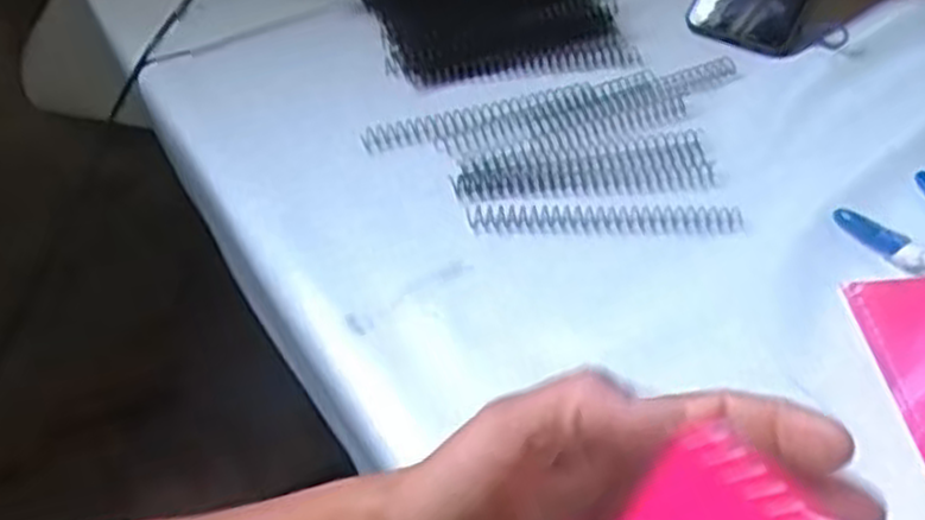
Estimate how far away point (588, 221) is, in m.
0.521
